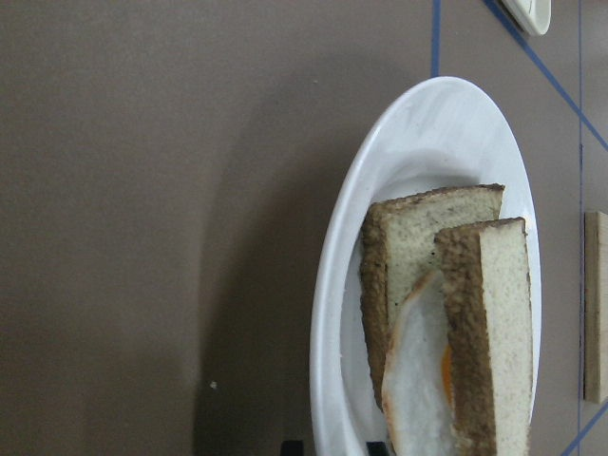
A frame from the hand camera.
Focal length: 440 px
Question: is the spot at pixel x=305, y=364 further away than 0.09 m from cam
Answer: yes

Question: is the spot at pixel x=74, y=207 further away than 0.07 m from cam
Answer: yes

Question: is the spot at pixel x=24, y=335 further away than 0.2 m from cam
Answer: no

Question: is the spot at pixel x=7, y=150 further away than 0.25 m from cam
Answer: no

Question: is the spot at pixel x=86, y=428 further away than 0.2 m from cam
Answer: no

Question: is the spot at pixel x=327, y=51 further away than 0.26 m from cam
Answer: no

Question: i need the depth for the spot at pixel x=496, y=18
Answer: approximately 0.339 m

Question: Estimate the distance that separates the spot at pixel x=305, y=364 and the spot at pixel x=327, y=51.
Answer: approximately 0.131 m

